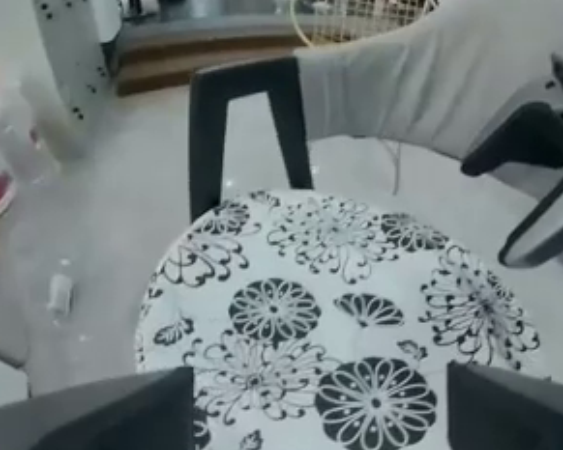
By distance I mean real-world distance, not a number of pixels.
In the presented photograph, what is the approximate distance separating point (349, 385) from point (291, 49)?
2295 mm

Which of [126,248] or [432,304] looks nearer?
[432,304]

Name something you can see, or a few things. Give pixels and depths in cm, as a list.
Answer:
- round white chair seat (374, 362): 23.2 cm

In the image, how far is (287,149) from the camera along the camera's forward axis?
1.199ft

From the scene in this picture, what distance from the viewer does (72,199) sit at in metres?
1.021

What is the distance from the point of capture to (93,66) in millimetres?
1411

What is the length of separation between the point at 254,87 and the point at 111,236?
83.0cm

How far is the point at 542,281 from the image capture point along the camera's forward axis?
2.352 ft

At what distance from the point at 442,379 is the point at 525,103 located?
9.81 inches

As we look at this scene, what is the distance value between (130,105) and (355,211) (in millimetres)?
1690

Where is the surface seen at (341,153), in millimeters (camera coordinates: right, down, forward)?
(256, -315, 1234)

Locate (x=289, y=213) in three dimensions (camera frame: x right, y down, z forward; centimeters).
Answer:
(0.8, -1.3, 33.2)

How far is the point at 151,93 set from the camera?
1665 millimetres

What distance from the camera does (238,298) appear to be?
10.59 inches

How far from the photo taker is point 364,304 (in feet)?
0.899

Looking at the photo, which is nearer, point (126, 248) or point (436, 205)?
point (126, 248)

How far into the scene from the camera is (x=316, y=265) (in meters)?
0.301

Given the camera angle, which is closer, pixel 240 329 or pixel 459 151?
pixel 240 329
